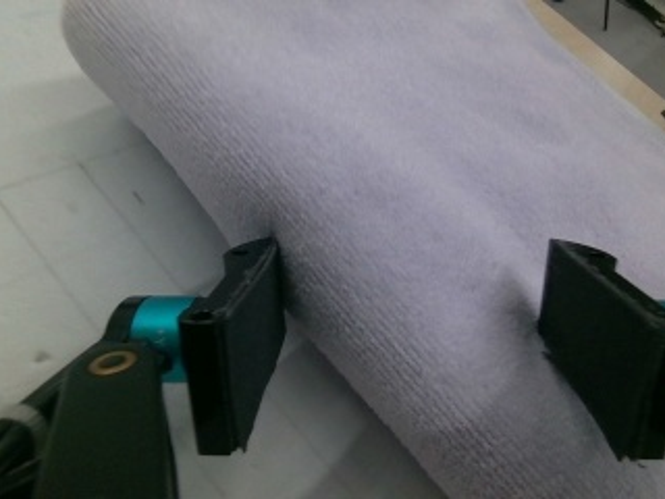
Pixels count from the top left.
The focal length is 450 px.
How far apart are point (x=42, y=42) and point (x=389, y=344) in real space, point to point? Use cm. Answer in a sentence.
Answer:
The distance of point (x=42, y=42) from point (x=389, y=344) is about 14.0 centimetres.
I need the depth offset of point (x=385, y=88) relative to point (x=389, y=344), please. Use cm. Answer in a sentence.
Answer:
From the camera, point (x=385, y=88) is more distant than point (x=389, y=344) by 4.9 centimetres.
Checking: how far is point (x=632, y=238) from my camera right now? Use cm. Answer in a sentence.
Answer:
In camera coordinates, point (x=632, y=238) has a depth of 15.5 centimetres.
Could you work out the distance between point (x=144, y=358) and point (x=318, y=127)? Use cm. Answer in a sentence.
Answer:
Measured point to point, point (x=144, y=358) and point (x=318, y=127) are 5.7 centimetres apart.
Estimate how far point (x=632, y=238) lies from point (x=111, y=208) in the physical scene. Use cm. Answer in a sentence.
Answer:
In the real scene, point (x=111, y=208) and point (x=632, y=238) are separated by 16.9 centimetres, point to point.
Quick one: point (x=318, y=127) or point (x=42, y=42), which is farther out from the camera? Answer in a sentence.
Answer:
Between point (x=42, y=42) and point (x=318, y=127), the more distant from the lens is point (x=42, y=42).
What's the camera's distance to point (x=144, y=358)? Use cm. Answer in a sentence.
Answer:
The distance from the camera to point (x=144, y=358) is 6.3 centimetres.
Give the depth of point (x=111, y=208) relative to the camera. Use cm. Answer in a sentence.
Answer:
Point (x=111, y=208) has a depth from the camera of 11.9 centimetres.
